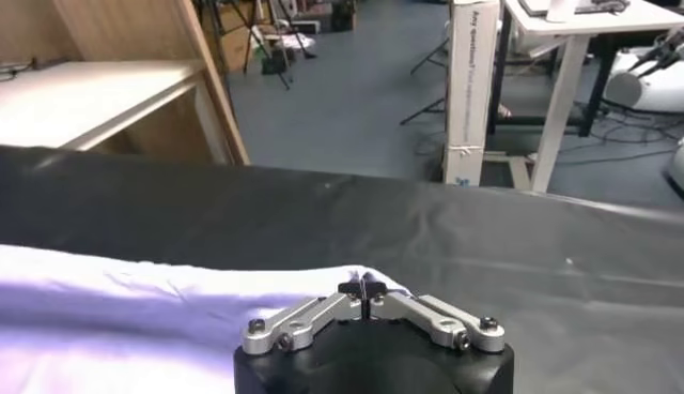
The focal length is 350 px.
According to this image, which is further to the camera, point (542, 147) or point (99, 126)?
point (542, 147)

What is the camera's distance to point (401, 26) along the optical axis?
14.844ft

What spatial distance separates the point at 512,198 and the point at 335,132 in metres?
2.078

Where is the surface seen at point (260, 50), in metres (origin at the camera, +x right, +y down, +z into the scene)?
(-0.973, -1.754, 4.052)

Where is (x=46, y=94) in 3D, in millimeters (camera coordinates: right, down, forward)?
(-872, -316, 1020)

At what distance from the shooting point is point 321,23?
498.6 cm

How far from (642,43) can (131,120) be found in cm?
291.9

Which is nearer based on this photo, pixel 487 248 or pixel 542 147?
pixel 487 248

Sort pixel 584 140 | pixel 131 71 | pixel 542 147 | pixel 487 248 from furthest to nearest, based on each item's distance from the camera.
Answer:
pixel 584 140 > pixel 542 147 > pixel 131 71 > pixel 487 248

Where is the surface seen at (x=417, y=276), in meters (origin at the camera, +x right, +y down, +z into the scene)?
(0.071, 0.072, 0.343)

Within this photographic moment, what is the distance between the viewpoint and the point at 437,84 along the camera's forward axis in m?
2.881

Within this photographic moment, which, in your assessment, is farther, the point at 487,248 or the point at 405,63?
the point at 405,63

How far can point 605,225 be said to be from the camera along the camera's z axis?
364 millimetres

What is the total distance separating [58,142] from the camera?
2.466ft

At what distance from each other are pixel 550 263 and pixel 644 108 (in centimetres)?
245.5

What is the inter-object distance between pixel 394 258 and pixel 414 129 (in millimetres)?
2071

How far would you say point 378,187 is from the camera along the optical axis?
464 mm

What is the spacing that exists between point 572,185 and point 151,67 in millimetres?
1842

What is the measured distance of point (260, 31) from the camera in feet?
13.157

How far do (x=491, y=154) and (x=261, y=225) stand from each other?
174.1 centimetres

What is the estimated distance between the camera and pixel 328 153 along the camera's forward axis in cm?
220.4

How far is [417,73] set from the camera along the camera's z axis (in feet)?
10.296

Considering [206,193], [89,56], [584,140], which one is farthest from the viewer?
[584,140]
